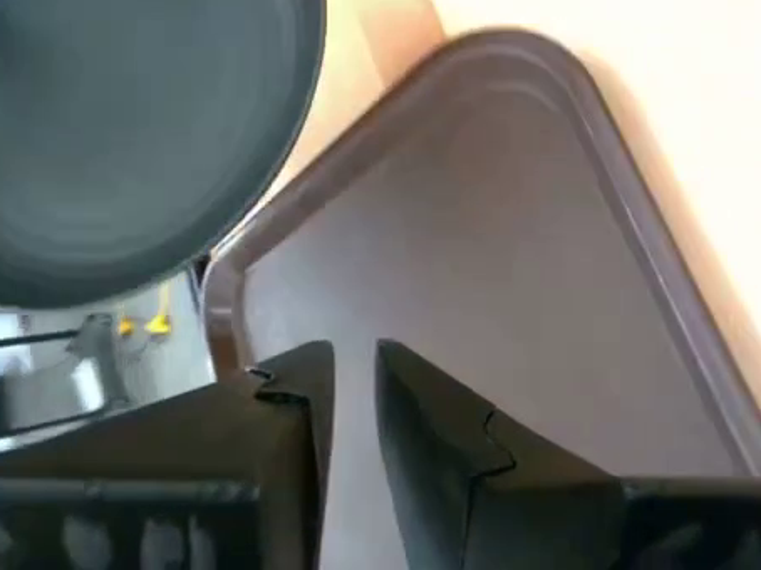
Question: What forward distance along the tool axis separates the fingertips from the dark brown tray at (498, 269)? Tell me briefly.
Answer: The dark brown tray at (498, 269) is 15.5cm ahead.

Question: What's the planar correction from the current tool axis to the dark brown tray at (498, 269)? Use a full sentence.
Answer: It's 8.5cm to the right and 3.3cm down in the gripper's frame.

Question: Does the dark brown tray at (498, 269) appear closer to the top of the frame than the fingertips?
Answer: Yes.

